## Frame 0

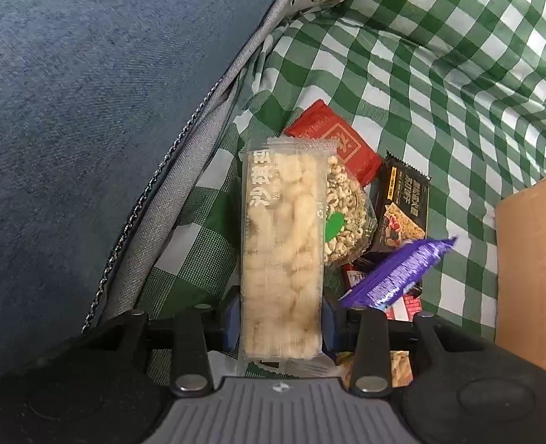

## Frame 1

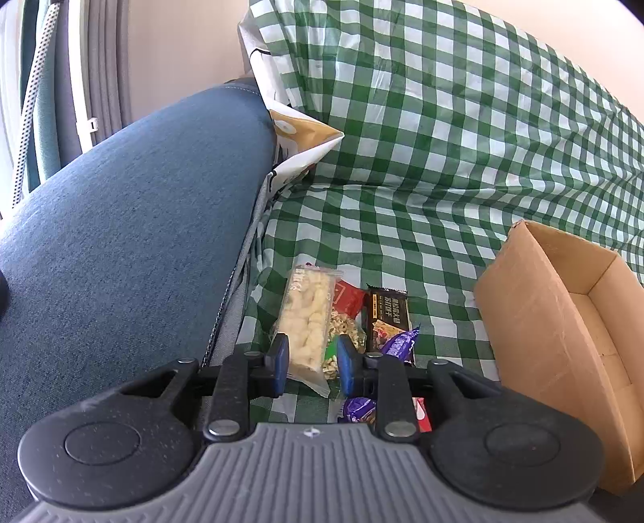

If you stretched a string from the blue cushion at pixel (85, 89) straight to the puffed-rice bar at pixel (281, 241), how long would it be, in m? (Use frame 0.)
Around 0.100 m, point to point.
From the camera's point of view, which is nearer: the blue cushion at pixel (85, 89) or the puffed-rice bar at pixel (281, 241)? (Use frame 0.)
That would be the blue cushion.
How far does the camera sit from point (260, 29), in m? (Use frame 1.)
About 0.346 m from the camera.
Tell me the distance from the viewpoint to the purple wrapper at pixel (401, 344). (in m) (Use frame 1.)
0.246 m or so.
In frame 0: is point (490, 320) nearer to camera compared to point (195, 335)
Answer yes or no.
No.
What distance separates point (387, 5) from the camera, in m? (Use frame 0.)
0.311 m from the camera.
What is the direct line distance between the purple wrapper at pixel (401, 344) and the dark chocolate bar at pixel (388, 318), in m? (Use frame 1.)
The distance is about 0.061 m.
